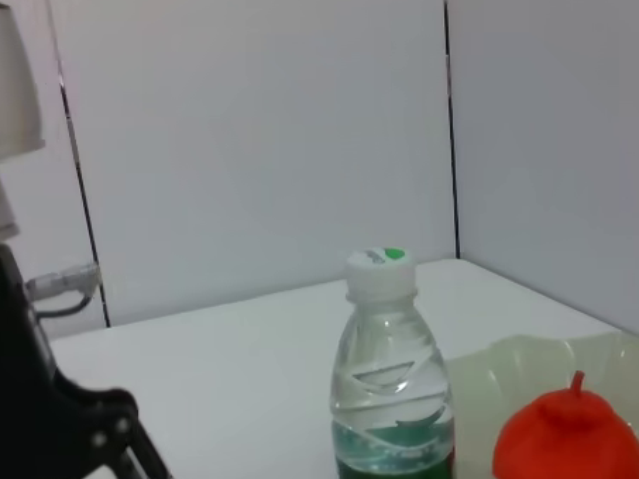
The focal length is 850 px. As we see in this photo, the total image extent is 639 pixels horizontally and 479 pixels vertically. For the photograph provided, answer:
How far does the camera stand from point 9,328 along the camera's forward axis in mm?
339

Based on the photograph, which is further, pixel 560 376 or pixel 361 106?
pixel 361 106

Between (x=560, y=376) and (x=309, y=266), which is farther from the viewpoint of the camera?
(x=309, y=266)

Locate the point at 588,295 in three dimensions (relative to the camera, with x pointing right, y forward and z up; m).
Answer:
(0.247, 0.774, -0.051)

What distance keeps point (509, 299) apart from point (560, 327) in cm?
9.3

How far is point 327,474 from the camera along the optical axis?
553 mm

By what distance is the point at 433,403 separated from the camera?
39.0cm

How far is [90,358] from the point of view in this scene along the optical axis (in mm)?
800

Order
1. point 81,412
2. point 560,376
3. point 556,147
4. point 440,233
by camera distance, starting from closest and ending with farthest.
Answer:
1. point 81,412
2. point 560,376
3. point 556,147
4. point 440,233

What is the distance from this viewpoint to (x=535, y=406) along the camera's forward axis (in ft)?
1.55

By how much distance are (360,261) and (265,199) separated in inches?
20.97

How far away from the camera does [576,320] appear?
30.28 inches

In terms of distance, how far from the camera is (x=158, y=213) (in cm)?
87.6

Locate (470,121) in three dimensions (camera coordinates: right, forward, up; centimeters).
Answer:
(16.2, 91.8, 12.7)

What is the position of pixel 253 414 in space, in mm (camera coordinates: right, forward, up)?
(-51, 650, -134)

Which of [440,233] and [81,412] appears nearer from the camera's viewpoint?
[81,412]

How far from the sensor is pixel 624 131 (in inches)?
27.20

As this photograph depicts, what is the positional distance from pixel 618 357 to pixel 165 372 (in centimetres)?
38.2

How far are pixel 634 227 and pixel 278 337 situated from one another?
332 millimetres

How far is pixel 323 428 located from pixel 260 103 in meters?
0.39

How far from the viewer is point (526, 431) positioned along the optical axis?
463 millimetres

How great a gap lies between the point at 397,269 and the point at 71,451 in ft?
0.51

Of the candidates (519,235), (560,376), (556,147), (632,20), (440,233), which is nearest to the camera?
(560,376)
